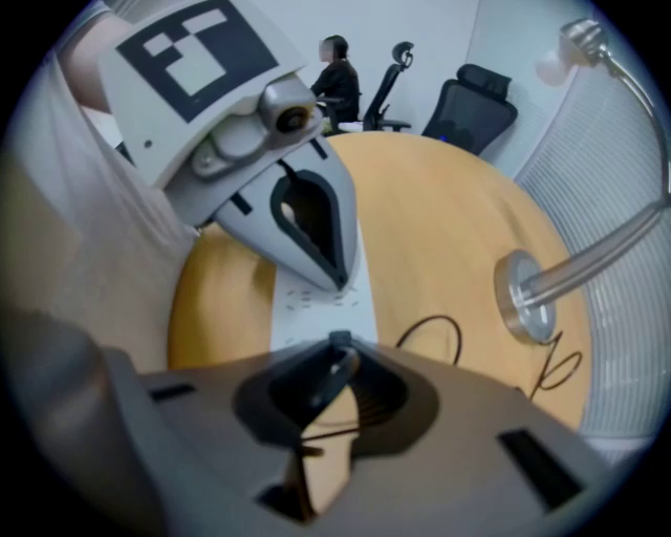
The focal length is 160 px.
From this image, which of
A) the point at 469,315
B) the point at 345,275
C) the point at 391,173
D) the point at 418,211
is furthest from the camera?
the point at 391,173

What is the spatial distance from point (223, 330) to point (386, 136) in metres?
0.575

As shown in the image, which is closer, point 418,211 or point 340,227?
point 340,227

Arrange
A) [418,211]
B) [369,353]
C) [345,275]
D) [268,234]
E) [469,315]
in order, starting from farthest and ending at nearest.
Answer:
[418,211], [469,315], [345,275], [268,234], [369,353]

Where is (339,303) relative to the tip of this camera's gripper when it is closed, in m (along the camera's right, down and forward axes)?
(0.007, -0.016, 0.035)

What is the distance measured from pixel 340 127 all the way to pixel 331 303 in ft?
4.905

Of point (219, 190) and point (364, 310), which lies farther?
point (364, 310)

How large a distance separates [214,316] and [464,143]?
4.162 ft

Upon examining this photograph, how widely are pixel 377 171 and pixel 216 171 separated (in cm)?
28.2

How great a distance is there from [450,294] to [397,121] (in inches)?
47.65

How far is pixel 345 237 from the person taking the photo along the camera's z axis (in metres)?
0.126

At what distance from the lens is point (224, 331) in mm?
145

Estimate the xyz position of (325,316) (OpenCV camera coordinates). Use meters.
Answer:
(-0.012, 0.047, 0.137)

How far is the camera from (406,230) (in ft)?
0.688

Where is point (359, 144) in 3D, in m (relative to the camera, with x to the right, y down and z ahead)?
(0.050, -0.303, 0.343)

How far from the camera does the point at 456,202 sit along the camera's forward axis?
0.819ft

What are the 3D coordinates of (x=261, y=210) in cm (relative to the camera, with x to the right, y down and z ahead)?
(-5.4, -3.7, 10.0)

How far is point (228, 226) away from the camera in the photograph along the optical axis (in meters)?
0.093

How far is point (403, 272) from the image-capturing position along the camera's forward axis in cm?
17.9

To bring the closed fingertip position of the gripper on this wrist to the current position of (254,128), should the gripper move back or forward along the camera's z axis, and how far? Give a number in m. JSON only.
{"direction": "back", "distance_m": 0.029}

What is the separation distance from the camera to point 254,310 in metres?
0.157

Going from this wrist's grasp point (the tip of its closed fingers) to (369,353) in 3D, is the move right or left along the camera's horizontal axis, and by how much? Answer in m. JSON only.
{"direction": "right", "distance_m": 0.022}

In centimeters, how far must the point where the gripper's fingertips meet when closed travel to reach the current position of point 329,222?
8.8

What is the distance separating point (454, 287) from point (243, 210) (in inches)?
9.23

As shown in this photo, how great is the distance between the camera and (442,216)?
228 millimetres

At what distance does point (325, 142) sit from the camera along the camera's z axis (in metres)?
0.112

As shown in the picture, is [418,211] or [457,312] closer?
[457,312]
